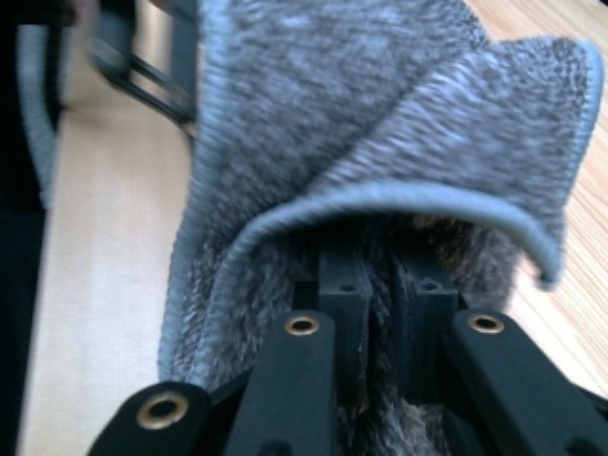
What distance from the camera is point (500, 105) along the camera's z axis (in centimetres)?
7.7

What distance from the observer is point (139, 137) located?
0.276 m

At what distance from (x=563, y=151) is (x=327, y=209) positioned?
0.050 m

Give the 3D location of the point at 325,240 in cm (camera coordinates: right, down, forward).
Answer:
(0.5, 0.3, 9.0)

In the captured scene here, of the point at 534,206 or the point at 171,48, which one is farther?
the point at 171,48

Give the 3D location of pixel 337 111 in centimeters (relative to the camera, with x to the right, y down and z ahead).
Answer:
(0.7, -2.3, 8.0)

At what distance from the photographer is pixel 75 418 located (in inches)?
6.87

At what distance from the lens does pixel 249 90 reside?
7.5 centimetres

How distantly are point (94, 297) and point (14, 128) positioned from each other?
28.2 cm

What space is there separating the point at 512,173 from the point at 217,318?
68 millimetres

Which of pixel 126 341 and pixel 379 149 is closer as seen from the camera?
pixel 379 149

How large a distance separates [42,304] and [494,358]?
0.687 ft

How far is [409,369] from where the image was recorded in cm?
7.5

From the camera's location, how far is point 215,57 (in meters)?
0.074

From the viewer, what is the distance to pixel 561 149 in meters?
0.080

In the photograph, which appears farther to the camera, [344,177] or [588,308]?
[588,308]

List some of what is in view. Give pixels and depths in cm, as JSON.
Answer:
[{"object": "cloth", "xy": [390, 122], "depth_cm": 7.9}]

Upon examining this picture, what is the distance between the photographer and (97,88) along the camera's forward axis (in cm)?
30.2
